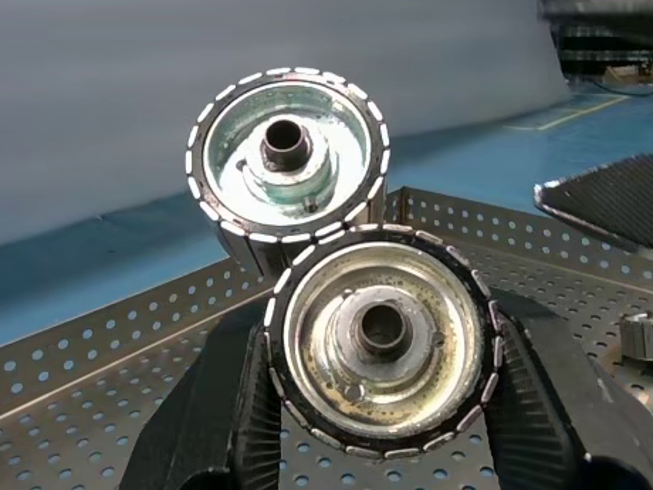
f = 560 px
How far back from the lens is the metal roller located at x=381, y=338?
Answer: Approx. 8.2 centimeters.
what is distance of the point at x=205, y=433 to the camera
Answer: Approx. 6.5 centimeters.
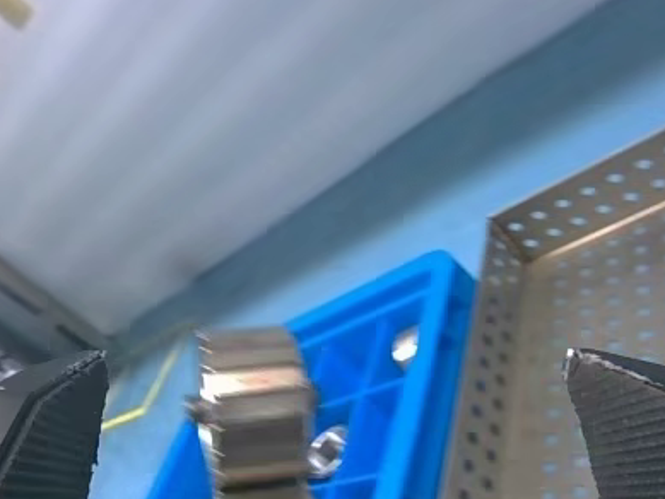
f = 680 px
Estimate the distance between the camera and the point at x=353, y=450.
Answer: Approx. 38.7 centimeters.
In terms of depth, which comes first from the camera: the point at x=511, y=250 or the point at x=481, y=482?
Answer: The point at x=481, y=482.
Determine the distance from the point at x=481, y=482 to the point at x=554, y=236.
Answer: Approx. 16.7 centimeters.
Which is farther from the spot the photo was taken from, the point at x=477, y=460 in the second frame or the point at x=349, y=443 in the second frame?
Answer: The point at x=349, y=443 in the second frame.
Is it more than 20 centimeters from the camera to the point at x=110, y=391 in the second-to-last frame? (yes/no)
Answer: Yes.
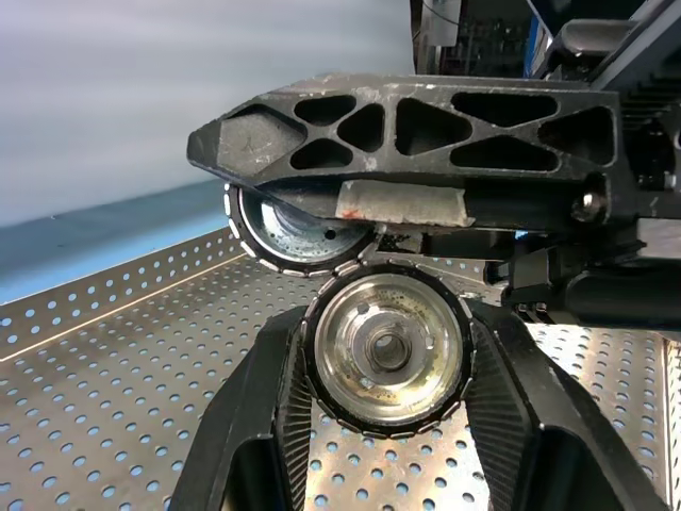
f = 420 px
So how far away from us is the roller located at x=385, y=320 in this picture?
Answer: Approx. 8.6 centimeters.
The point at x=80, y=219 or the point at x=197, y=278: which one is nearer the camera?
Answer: The point at x=197, y=278.
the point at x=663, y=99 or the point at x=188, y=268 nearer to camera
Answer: The point at x=663, y=99.
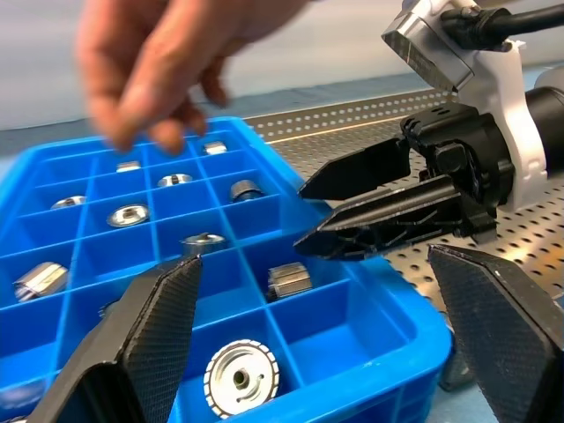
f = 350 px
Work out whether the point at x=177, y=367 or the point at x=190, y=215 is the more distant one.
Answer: The point at x=190, y=215.
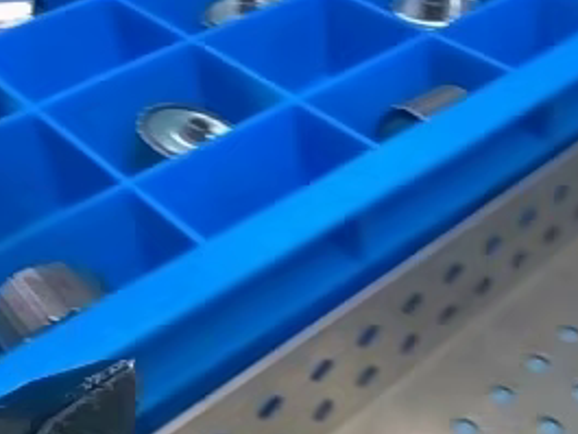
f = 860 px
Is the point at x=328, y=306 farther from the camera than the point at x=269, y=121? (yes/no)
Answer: No.
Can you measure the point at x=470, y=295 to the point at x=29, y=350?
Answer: Approx. 12.0 centimeters.
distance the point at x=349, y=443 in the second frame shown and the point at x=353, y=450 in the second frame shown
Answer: Approx. 0.4 centimeters.
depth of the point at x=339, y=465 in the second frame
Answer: Approx. 38.9 centimeters.
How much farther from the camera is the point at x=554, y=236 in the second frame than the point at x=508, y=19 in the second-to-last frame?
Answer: 29.0 centimeters.
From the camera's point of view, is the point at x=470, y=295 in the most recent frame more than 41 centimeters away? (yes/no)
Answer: No.
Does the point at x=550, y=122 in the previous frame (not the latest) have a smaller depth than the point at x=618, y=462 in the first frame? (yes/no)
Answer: No.
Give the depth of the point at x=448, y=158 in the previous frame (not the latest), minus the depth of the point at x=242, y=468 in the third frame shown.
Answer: 10.2 centimeters.
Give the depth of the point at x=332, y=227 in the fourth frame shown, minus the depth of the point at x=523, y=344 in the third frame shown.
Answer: 7.9 centimeters.
